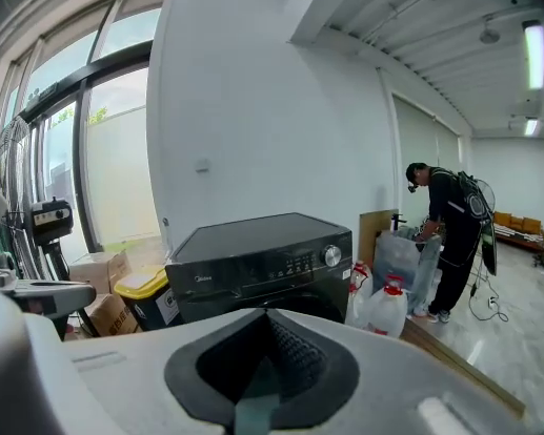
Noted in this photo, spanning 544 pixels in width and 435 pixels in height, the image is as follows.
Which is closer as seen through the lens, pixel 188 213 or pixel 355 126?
pixel 188 213

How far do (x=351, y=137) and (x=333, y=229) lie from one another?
1.226 meters

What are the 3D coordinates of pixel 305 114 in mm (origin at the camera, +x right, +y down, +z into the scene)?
(271, -836, 1152)

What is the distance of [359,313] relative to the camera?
641 millimetres

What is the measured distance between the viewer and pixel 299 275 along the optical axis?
17.39 inches

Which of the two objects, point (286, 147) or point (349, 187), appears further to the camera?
point (349, 187)

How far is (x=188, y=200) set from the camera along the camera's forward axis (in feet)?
3.315

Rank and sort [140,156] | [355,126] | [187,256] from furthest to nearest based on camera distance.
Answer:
[355,126], [140,156], [187,256]

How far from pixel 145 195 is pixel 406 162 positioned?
2.996m

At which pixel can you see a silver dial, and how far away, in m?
[333,255], 0.454 m

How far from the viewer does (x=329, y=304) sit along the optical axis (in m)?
0.483

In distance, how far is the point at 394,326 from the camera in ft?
2.193

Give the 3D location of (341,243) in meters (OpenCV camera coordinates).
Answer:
(0.223, 0.080, 0.480)

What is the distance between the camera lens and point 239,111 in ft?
3.338

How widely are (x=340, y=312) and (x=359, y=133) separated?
1522mm

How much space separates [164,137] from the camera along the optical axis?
903 mm

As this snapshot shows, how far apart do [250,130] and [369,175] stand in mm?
1188

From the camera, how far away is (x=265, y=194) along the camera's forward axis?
1.156 meters
